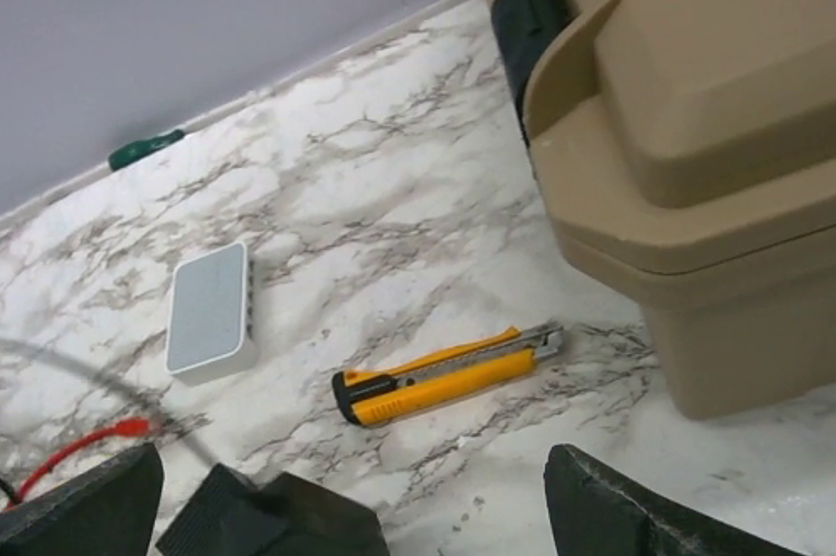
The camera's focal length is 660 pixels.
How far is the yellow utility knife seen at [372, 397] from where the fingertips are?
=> Around 0.253 m.
